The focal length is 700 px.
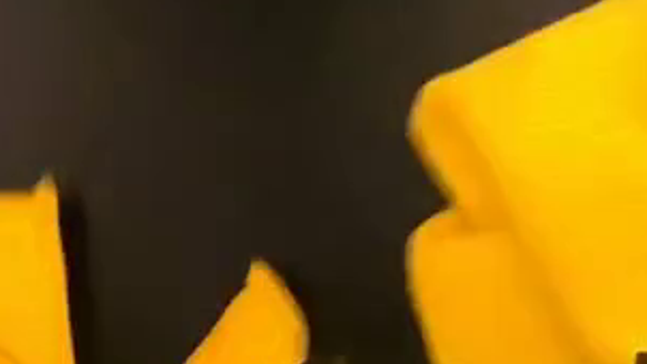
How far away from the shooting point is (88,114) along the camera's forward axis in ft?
0.596

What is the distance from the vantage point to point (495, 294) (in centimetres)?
14.0

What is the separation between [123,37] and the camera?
0.181m

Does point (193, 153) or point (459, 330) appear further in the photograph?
point (193, 153)

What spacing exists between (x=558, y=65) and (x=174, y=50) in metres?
0.092

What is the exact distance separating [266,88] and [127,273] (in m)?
0.057

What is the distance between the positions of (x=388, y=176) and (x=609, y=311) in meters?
0.059

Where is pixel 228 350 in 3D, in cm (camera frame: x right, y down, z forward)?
(-2.2, 4.0, 16.4)

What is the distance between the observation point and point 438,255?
149mm

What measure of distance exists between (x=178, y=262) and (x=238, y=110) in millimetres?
39

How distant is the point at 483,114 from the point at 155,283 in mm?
90

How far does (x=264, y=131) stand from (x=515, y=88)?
0.203ft

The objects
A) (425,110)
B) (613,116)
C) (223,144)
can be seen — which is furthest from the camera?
(223,144)

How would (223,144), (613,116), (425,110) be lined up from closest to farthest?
(613,116), (425,110), (223,144)

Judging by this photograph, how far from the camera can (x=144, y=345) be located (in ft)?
0.571

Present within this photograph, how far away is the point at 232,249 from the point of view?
17.0cm

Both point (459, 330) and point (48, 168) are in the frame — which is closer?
point (459, 330)

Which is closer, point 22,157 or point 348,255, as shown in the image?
point 348,255

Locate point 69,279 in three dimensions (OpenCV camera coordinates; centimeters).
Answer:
(-6.2, 2.5, 18.1)

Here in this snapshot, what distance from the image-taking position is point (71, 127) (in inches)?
7.20

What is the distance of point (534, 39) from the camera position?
0.137 meters

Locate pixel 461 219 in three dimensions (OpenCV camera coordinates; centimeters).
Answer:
(3.0, 0.8, 14.7)

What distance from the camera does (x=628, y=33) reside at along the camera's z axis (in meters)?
0.130
